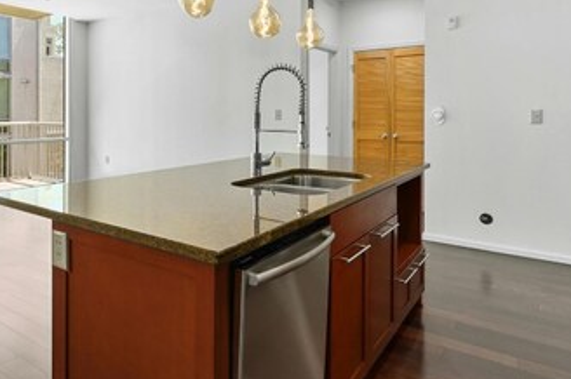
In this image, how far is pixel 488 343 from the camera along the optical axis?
3.04m

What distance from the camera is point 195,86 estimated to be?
21.2ft

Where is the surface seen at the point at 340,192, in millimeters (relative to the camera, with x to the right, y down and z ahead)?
(204, -3, 2119)

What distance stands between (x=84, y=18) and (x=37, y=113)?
173cm

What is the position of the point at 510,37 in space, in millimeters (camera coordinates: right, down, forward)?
(1881, -1353, 4540)

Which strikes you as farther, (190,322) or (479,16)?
(479,16)

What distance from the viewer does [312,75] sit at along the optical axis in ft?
20.6

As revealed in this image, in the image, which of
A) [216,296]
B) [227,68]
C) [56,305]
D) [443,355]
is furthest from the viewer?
[227,68]

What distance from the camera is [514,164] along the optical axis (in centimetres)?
469

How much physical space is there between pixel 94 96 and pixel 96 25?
1185 millimetres

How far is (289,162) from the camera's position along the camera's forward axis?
3227mm

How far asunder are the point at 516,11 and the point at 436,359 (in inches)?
124

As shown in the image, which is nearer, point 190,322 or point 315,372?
point 190,322

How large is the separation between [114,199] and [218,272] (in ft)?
2.17

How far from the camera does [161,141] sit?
688 centimetres

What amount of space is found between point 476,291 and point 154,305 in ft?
9.71

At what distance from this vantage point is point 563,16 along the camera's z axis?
436 cm

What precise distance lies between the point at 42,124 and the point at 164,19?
2.60 m

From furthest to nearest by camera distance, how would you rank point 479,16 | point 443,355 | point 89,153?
point 89,153 > point 479,16 > point 443,355

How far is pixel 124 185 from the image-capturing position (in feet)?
6.80

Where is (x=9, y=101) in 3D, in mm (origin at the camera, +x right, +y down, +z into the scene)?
(-4030, -1257, 6298)

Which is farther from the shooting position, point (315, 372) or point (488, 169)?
point (488, 169)

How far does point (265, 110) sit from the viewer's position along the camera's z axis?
6.03 m
